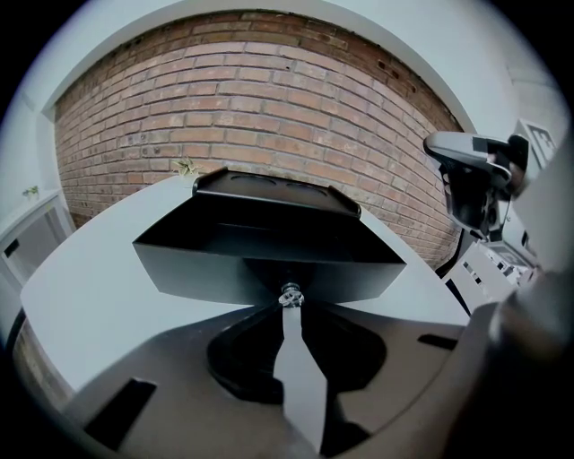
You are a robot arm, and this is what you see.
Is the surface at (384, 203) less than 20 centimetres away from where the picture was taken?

no

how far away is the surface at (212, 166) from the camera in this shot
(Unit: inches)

17.3 inches

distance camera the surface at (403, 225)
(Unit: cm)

66.2 centimetres

